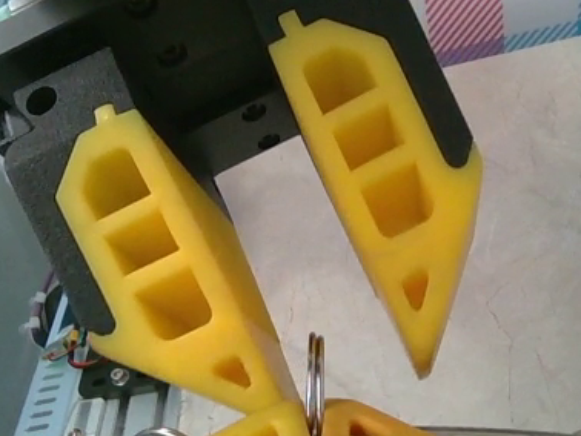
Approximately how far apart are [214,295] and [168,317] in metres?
0.012

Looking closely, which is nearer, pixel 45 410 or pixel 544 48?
pixel 45 410

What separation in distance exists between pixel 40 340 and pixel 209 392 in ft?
1.509

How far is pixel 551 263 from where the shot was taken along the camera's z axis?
0.438 metres

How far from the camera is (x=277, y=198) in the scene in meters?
0.572

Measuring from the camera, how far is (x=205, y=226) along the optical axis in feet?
0.368

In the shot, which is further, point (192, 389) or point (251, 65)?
point (251, 65)

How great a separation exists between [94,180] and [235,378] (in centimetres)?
4.3

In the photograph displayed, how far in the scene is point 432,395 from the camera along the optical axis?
387 millimetres

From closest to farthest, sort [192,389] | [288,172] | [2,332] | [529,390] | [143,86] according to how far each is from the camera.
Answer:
1. [192,389]
2. [143,86]
3. [529,390]
4. [2,332]
5. [288,172]

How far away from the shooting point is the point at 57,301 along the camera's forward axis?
1.785ft

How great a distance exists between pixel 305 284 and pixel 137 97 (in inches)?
14.74

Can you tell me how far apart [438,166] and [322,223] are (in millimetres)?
430

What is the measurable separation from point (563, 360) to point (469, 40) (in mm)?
450

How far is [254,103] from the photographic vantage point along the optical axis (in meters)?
0.148

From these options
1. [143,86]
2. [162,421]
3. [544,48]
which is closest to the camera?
[143,86]

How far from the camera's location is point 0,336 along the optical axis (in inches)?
20.86

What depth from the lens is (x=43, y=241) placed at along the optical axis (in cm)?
10.8

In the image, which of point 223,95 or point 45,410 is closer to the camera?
point 223,95

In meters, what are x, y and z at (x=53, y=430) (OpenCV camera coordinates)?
(-0.172, 0.154, 0.442)

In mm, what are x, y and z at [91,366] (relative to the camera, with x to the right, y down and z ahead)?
(-151, 113, 463)

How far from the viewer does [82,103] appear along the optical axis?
4.47 inches

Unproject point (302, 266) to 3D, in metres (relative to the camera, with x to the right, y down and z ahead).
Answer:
(0.010, 0.040, 0.500)
